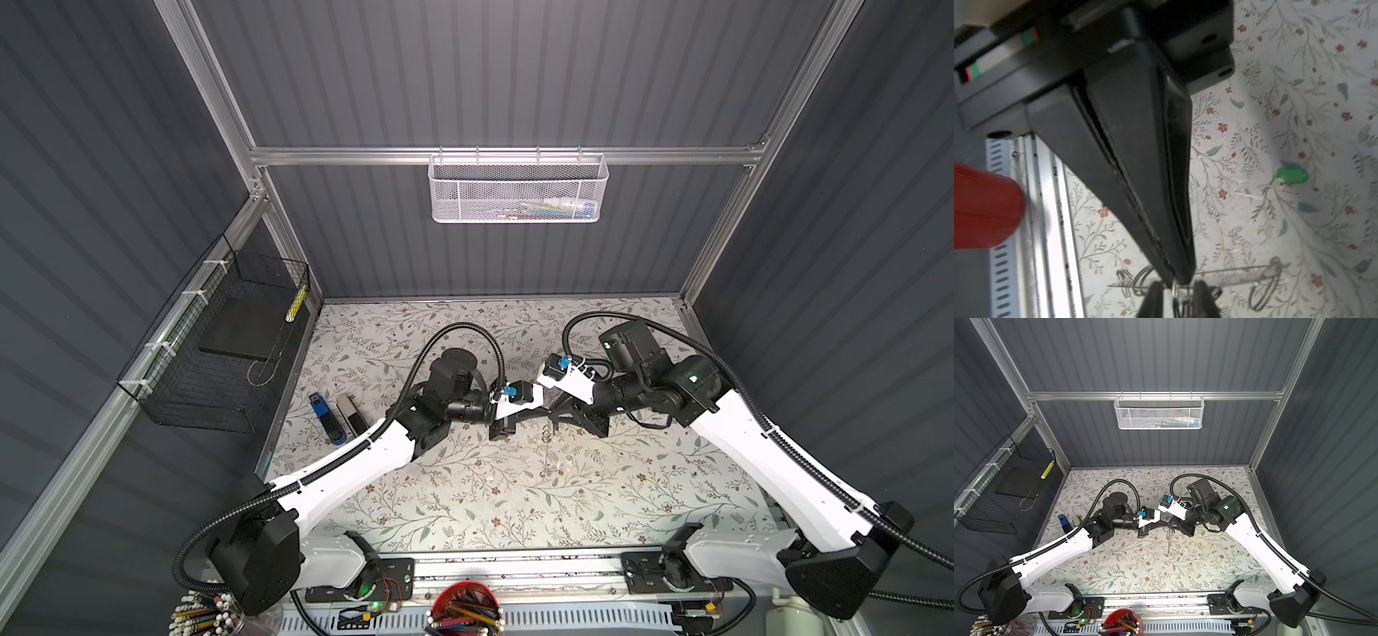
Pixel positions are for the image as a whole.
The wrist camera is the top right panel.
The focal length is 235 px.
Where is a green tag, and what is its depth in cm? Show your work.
Position in the image: (1291, 174)
Edge pixels: (1275, 175), (1309, 176)
Apparent size = √((1309 - 1275)² + (176 - 175)²) = 34 px
Physical size ≈ 5.0 cm
Distance from the camera = focal length × physical size / apparent size = 235 × 5.0 / 34 = 34.6 cm
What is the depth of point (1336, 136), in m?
0.374
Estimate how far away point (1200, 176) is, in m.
0.371
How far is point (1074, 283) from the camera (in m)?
0.339
